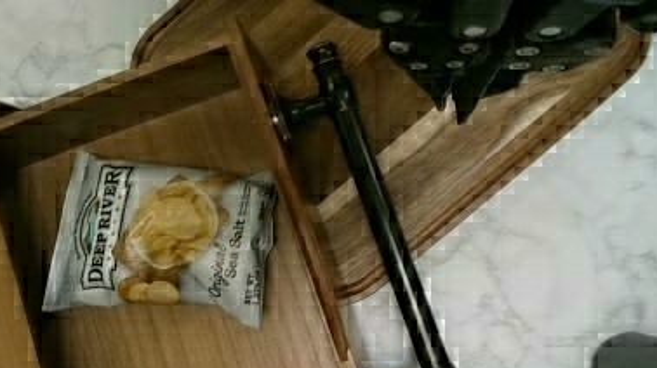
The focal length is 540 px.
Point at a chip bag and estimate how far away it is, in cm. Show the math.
Position in the image: (165, 238)
Edges: (60, 231), (269, 253)
Size in the image = √((269 - 60)² + (253 - 231)²) = 210 px
Actual size ≈ 17.5 cm
Distance from the camera = focal length × actual size / size in the image = 540 × 17.5 / 210 = 45.0 cm
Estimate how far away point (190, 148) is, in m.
0.461
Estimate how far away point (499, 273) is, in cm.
46.2
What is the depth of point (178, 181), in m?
0.423
